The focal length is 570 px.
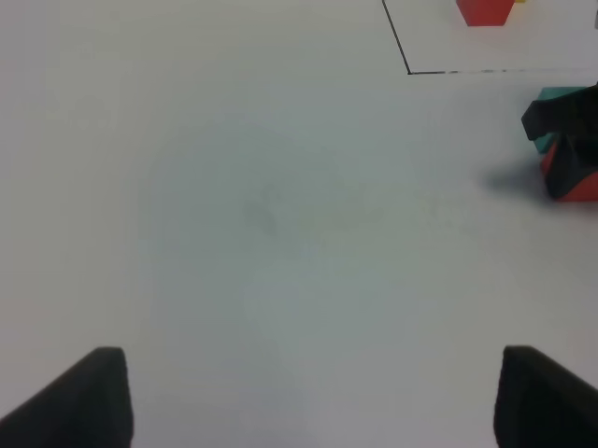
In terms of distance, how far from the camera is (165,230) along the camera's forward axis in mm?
402

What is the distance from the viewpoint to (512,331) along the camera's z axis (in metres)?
0.372

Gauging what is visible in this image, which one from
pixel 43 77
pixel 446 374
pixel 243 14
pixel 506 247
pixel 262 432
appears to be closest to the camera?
pixel 262 432

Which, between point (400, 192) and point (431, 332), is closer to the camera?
point (431, 332)

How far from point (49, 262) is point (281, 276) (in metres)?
0.154

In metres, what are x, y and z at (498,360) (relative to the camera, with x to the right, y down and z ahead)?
(0.125, 0.087, 0.358)

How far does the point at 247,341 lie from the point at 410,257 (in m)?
0.130

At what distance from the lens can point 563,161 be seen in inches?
15.92

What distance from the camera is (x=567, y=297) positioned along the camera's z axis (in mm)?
389

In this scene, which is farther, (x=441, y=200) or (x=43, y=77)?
(x=43, y=77)

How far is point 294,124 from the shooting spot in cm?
47.0

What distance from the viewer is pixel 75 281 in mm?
375

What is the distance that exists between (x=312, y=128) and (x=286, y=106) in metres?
0.032

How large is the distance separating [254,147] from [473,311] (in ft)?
0.676

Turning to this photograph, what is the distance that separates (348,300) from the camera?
14.89 inches

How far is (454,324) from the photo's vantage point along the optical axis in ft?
1.221

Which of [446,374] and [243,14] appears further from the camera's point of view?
[243,14]

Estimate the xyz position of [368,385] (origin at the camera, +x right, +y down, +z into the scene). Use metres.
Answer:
(0.043, 0.100, 0.344)

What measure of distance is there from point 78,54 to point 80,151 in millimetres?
115

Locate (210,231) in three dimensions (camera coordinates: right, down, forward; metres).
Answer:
(-0.062, 0.008, 0.404)

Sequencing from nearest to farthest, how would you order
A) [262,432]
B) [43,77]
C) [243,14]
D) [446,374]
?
[262,432], [446,374], [43,77], [243,14]

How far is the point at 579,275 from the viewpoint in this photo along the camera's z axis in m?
0.399

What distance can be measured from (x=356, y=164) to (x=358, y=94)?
0.264ft
